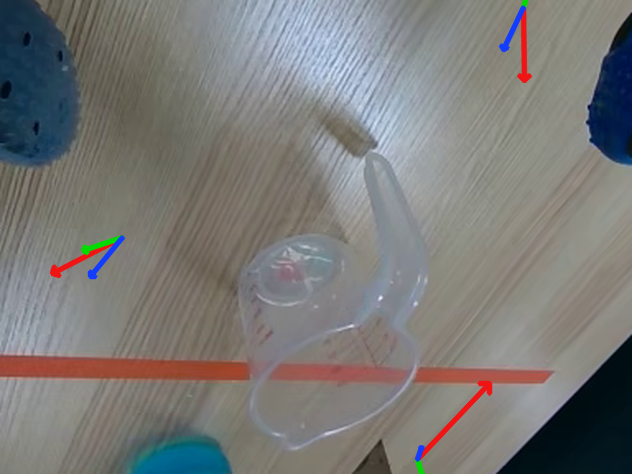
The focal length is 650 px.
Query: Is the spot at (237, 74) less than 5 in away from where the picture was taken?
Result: No
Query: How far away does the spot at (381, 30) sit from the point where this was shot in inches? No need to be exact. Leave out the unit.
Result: 12
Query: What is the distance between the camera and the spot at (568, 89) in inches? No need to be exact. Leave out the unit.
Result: 15
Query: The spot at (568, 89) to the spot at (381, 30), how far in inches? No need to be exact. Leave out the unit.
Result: 5
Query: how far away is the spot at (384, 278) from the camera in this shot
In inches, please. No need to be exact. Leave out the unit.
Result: 13
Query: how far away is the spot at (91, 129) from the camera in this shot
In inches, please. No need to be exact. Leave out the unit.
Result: 12
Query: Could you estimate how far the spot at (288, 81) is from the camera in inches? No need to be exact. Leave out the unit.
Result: 12
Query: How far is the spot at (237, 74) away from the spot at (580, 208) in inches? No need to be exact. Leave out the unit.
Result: 11
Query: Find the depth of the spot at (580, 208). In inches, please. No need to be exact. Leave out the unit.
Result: 18
